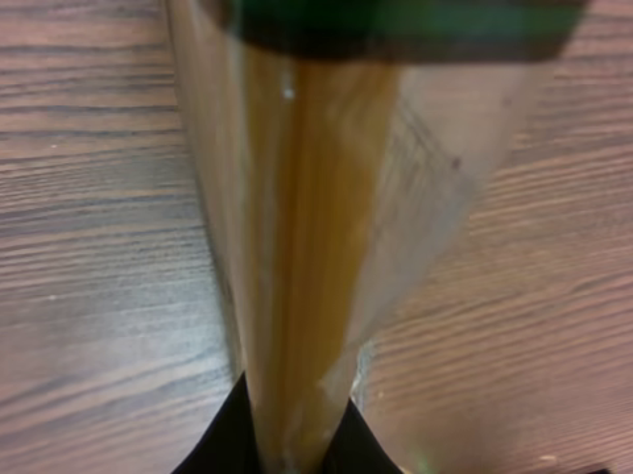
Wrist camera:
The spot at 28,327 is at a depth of 19.7 cm.
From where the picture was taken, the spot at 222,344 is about 22.9 cm away.
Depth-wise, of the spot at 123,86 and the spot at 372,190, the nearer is the spot at 123,86.
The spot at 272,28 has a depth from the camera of 16.9 cm.
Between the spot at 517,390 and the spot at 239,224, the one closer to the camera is the spot at 239,224.
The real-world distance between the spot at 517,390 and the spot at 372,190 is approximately 19.8 cm.
